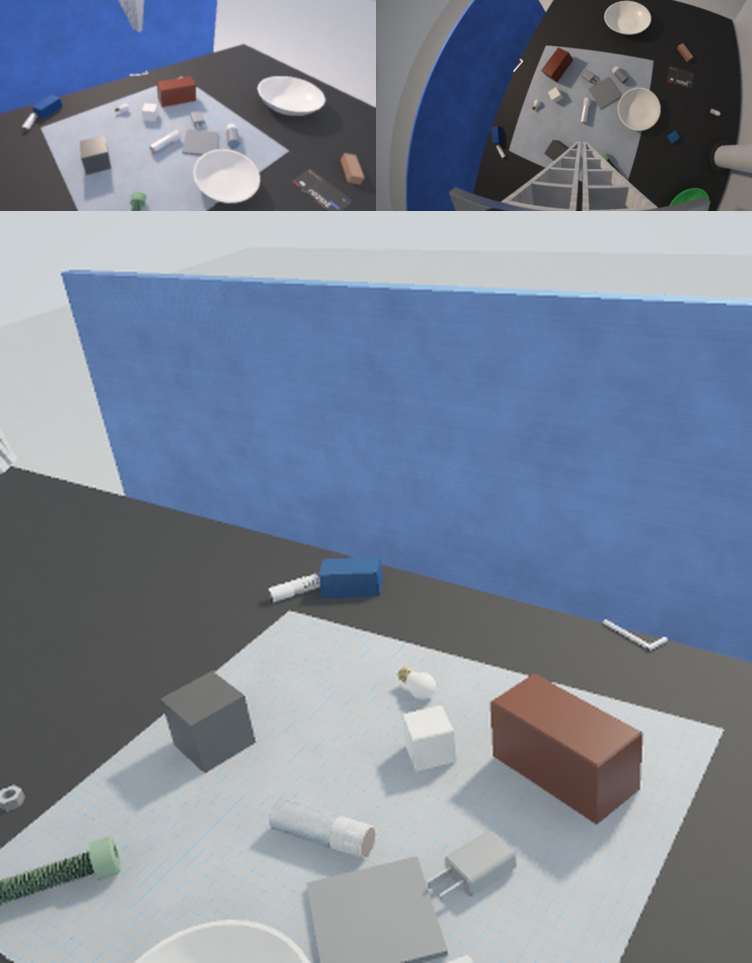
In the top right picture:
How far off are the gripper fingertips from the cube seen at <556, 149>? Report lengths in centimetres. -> That's about 27.6 cm.
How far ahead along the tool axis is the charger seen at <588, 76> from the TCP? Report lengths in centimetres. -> 32.9 cm from the fingertips.
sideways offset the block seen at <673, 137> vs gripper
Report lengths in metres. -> Something like 0.239 m right.
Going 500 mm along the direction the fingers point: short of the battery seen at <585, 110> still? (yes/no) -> no
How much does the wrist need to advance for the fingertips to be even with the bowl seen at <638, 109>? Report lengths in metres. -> That'd be 0.275 m.
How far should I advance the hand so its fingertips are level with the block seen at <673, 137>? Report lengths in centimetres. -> Approx. 21.8 cm.
